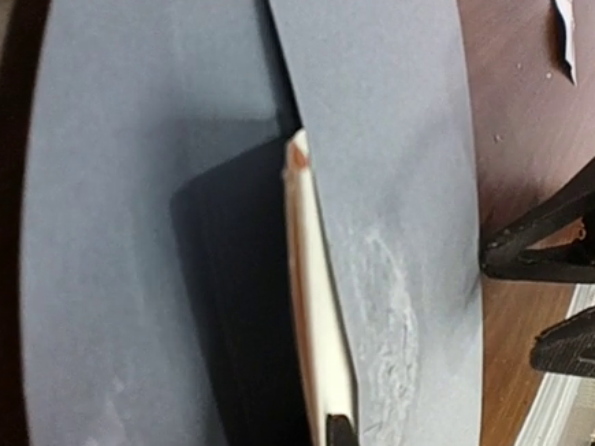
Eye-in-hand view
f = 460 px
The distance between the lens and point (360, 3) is 10.0 cm.
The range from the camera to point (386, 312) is 11.3 cm.
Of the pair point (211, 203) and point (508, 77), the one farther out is point (508, 77).
